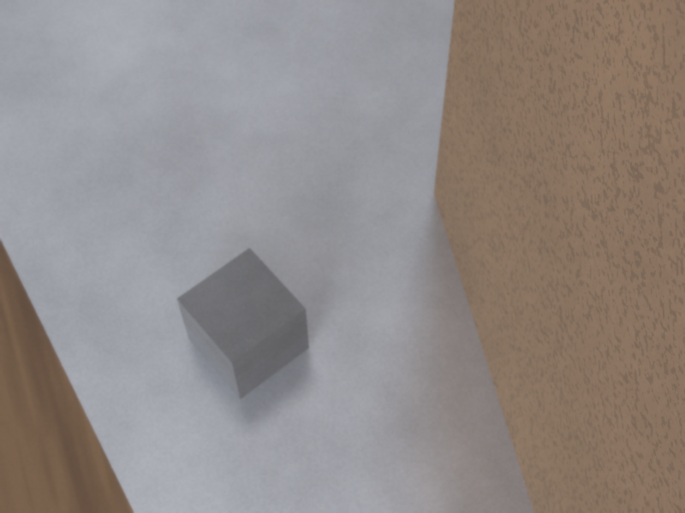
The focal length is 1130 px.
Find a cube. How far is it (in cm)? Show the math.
Pixel: (245, 322)
Edges: (210, 275), (281, 368)
Size in pixels = sqrt((281 - 210)^2 + (368 - 275)^2) = 117 px
Real size: about 3.4 cm
Distance = focal length * real size / size in pixels = 1130 * 3.4 / 117 = 32.8 cm
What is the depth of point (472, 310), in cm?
32.5
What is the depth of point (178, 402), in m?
0.314
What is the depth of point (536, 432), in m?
0.278
